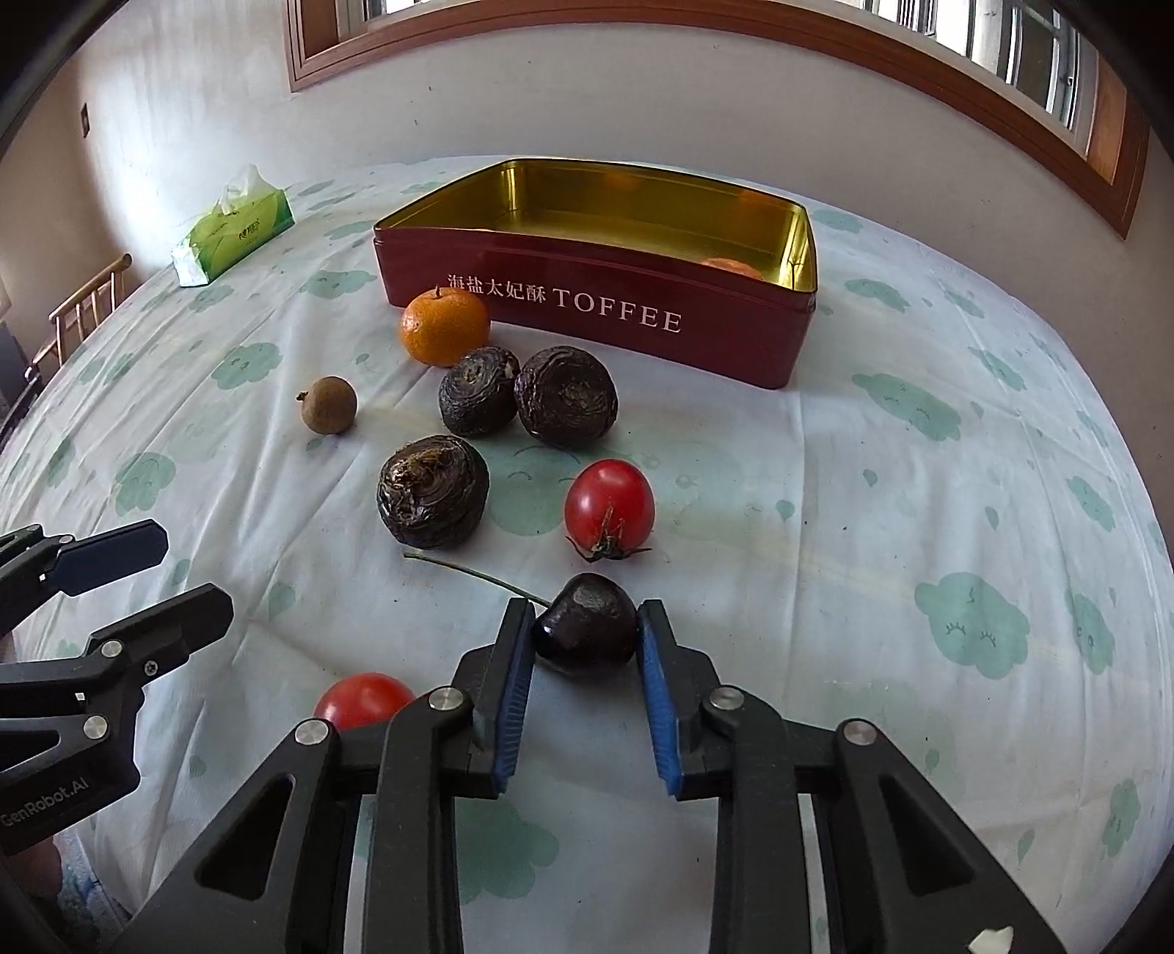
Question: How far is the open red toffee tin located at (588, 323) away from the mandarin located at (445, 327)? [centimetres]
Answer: ~6.8 centimetres

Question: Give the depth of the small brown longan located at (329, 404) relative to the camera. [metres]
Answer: ~0.160 metres

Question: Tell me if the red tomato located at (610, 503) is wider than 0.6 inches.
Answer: yes

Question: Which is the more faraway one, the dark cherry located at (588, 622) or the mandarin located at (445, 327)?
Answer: the mandarin

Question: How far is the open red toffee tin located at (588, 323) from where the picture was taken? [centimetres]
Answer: ~20.4 centimetres

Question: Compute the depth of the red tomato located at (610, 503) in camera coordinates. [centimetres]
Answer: ~12.6 centimetres

